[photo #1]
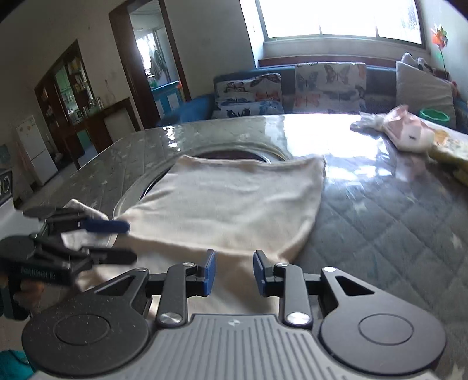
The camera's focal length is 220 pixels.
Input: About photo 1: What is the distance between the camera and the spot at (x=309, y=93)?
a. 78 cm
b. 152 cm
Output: b
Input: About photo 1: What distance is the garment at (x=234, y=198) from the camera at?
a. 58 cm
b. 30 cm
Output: b
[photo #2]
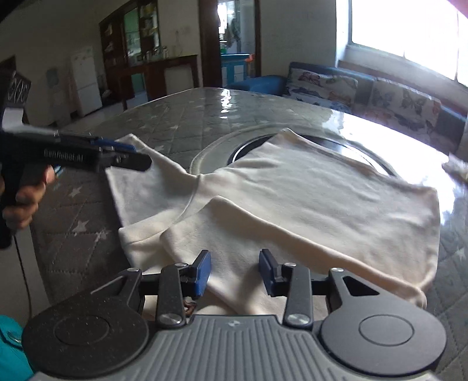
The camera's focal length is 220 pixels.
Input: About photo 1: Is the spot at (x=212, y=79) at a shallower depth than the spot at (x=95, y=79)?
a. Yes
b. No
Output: a
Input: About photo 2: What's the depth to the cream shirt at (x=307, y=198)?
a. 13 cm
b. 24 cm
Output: b
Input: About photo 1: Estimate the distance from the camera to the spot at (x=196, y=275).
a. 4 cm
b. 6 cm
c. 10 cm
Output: c
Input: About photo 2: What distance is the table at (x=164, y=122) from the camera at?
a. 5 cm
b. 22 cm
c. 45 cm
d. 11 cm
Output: c
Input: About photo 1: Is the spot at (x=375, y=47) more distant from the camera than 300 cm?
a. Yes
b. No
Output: b
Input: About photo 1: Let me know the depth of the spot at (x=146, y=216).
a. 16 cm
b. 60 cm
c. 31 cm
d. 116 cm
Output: c
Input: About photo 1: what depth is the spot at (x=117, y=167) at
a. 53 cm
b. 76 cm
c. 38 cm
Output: a
